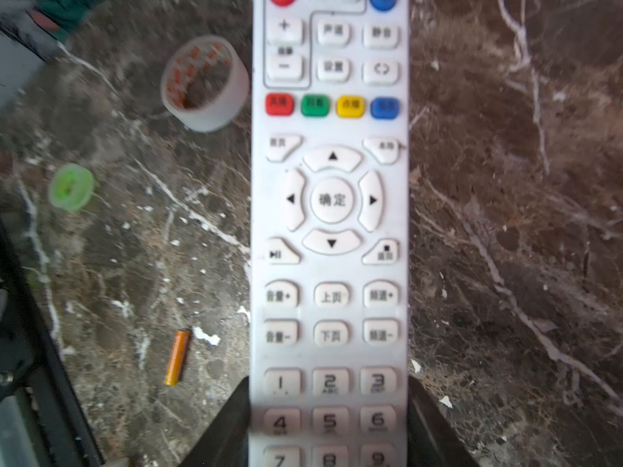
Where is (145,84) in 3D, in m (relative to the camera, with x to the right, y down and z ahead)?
(-0.204, -0.172, 0.342)

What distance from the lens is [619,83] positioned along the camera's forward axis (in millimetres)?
190

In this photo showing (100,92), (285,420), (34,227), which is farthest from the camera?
(100,92)

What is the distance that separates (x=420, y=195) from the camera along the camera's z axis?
214 mm

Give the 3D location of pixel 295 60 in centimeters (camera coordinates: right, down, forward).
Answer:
(-0.4, -4.8, 7.9)

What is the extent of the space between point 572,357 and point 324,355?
0.195m

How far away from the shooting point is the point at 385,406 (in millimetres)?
73

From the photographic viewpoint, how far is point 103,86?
0.365 meters

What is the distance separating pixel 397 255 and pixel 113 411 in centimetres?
31.0

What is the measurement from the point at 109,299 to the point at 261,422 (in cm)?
28.6

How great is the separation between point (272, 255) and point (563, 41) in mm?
300

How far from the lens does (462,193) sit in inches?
8.06

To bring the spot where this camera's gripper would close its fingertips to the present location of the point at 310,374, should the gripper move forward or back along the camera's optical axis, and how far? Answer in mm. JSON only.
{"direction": "back", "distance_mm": 18}

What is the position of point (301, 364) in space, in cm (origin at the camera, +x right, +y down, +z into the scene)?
(-0.3, 3.5, 7.5)

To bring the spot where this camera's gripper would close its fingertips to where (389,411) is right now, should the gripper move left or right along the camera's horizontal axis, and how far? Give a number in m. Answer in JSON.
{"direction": "right", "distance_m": 0.018}

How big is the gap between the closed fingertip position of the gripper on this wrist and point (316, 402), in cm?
2.1

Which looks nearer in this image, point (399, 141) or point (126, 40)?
point (399, 141)

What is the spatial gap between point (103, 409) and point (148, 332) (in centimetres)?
7.7

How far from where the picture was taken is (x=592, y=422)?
15.0cm

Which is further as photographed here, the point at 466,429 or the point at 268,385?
the point at 466,429

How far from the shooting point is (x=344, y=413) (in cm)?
7.3

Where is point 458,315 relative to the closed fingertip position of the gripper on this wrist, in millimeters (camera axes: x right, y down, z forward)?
(104, 4, 93)

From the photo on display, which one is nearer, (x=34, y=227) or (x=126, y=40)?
(x=34, y=227)

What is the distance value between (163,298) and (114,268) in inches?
2.88

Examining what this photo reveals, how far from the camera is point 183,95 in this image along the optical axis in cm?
31.6

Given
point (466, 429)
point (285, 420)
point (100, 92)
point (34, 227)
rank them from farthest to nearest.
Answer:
point (100, 92)
point (34, 227)
point (466, 429)
point (285, 420)

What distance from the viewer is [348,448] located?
7.3 cm
